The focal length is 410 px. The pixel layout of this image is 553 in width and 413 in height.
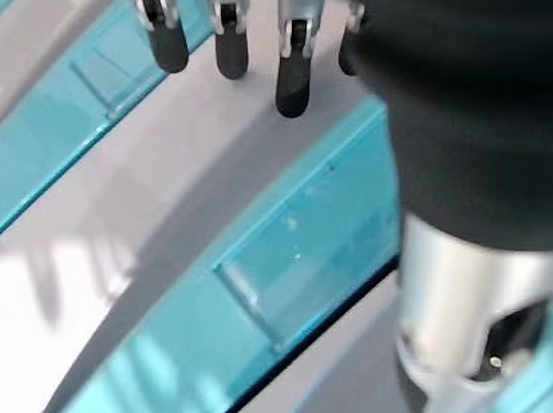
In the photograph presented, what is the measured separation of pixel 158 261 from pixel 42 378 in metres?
0.072

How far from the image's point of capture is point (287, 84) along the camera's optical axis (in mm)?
161

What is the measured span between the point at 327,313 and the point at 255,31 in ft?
0.430

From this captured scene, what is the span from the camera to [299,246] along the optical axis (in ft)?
0.492

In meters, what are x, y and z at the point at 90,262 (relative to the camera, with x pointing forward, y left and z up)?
(0.180, 0.083, -0.025)

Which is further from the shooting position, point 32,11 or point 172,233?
point 32,11

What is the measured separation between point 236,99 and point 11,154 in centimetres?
11.9

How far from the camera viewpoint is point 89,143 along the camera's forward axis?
0.194m

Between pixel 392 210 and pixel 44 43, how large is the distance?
212 mm

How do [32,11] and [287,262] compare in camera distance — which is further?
[32,11]

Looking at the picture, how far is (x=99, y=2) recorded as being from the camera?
22.8 centimetres

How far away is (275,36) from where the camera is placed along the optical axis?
19.1 cm

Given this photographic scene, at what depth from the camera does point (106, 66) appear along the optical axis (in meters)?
0.201

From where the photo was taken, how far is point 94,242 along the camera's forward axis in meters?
0.182

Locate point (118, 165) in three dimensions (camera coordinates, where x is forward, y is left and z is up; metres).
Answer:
(0.188, 0.073, 0.019)

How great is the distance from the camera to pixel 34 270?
18.6cm

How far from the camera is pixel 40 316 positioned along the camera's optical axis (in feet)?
0.592

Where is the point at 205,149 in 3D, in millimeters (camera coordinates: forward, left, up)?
(181, 31, 25)

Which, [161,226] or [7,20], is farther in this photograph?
[7,20]

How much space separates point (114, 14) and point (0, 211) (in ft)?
0.370
